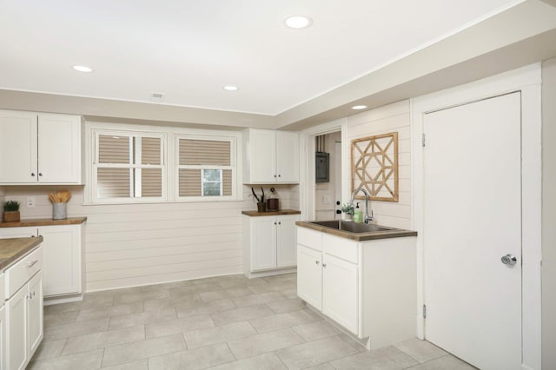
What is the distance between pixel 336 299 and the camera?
3.05m

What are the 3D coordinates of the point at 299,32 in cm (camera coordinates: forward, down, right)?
(219, -100, 14)

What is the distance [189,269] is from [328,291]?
7.76ft

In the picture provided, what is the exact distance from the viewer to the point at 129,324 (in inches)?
128

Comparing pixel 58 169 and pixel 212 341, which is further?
pixel 58 169

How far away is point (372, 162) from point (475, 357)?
1.87 metres

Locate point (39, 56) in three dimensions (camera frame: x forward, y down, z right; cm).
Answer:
(260, -99, -185)

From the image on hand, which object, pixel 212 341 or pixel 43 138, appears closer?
pixel 212 341

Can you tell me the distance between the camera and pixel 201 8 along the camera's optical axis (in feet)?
6.20

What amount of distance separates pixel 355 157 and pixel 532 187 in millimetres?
1781

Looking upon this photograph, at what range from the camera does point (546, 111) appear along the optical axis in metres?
2.05

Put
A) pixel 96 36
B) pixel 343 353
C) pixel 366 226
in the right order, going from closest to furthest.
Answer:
pixel 96 36 < pixel 343 353 < pixel 366 226

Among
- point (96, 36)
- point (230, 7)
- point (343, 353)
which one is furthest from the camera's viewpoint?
point (343, 353)

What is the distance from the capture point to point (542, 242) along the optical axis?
6.88ft

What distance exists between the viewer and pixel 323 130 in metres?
4.51

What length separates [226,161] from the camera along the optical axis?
16.5 ft

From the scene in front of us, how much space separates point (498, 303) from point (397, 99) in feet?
5.99

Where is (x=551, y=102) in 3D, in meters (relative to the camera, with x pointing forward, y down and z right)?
(2.03, -0.50, 1.65)

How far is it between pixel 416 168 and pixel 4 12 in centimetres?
310

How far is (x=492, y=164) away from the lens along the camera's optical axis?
2383mm

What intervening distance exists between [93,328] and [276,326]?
1727 millimetres

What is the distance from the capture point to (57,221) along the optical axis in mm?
3736

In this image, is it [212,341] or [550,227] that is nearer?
[550,227]
